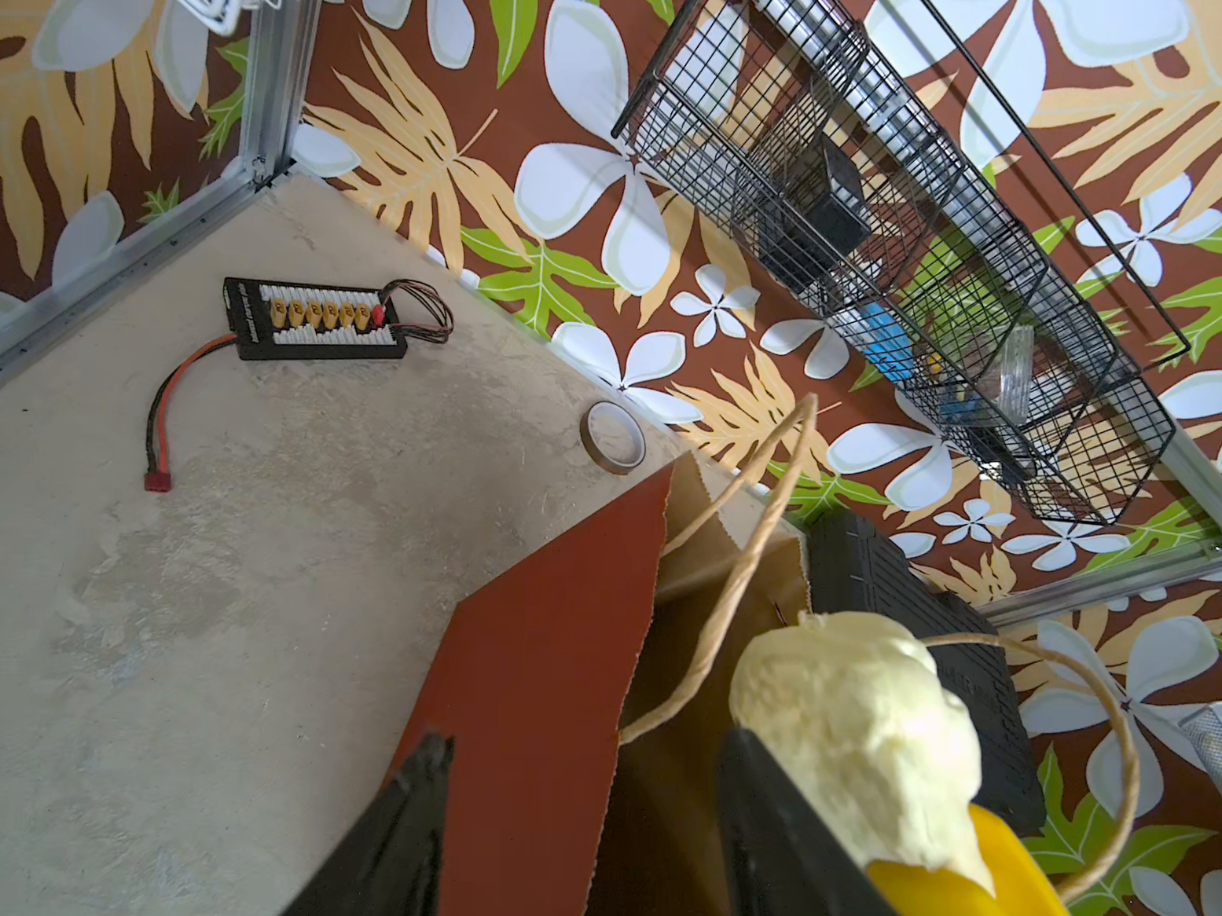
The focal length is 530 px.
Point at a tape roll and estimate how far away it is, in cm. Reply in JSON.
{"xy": [613, 440], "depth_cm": 64.0}
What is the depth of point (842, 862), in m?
0.065
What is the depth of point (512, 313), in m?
0.675
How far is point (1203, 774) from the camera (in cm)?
62.6
